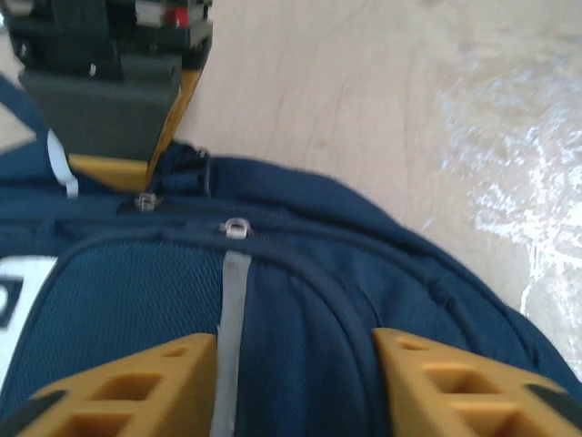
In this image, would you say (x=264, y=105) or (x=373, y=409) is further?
(x=264, y=105)

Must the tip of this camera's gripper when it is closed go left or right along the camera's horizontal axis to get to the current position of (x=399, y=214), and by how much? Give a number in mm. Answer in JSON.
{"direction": "right", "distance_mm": 68}

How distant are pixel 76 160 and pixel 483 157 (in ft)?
0.731

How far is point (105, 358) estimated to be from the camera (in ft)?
0.352

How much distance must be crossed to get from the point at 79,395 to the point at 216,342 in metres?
0.041

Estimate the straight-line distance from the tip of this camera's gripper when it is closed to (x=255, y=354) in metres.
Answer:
0.012

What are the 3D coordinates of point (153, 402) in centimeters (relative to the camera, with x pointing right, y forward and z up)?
(-2.3, 6.1, -3.2)

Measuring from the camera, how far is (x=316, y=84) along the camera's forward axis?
26.6cm

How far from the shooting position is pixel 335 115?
0.830ft

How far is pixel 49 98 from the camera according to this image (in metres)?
0.143

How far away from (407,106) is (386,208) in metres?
0.075

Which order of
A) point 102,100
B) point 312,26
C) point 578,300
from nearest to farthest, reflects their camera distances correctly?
point 102,100
point 578,300
point 312,26

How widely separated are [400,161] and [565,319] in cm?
12.2

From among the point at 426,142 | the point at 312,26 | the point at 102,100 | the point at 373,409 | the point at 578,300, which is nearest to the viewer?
the point at 373,409

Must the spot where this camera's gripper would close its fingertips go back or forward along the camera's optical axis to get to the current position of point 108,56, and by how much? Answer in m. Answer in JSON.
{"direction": "forward", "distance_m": 0.045}

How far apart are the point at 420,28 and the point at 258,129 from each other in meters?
0.139

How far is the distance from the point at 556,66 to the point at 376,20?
125mm

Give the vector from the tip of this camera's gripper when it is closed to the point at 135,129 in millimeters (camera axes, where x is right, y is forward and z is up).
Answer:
(-66, 58, 71)

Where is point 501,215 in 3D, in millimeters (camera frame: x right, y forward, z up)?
(123, 201, 1)

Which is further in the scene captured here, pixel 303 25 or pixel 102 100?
pixel 303 25

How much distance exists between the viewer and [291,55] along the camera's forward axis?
0.926 feet

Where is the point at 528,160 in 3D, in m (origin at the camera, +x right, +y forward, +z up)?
(0.142, 0.207, 0.033)

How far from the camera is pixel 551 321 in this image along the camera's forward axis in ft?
0.586

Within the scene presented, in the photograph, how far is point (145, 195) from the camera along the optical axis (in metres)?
0.178

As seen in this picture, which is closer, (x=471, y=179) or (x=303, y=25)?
(x=471, y=179)

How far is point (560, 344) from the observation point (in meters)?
0.175

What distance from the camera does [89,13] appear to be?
12.5 cm
